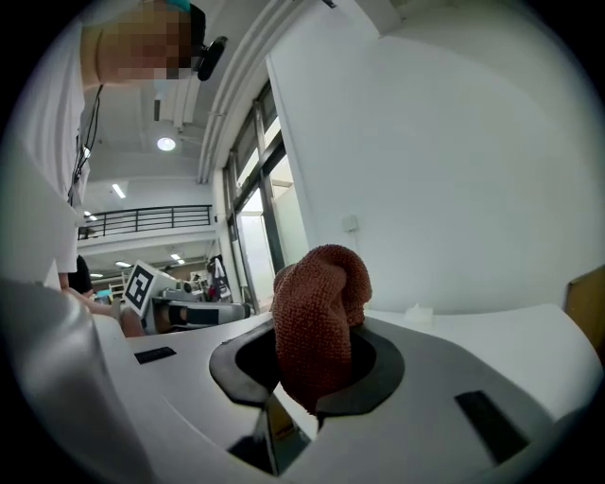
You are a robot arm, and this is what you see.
- distance from camera to the rust-red cloth at (319, 320): 0.2 feet
- the spot at (223, 244) observed depth: 12.1 feet
- depth diff the spot at (216, 251) - the spot at (337, 261): 13.1 feet
- the spot at (408, 184) distance from viewpoint: 1.8 feet
- the spot at (265, 112) camera range: 7.3 feet
- straight-line distance the spot at (265, 112) to the rust-red cloth at (319, 320): 11.5 feet
- farther object (the spot at (230, 231) | the spot at (297, 170)): the spot at (230, 231)
- range the spot at (337, 261) to the spot at (230, 231): 14.4 feet
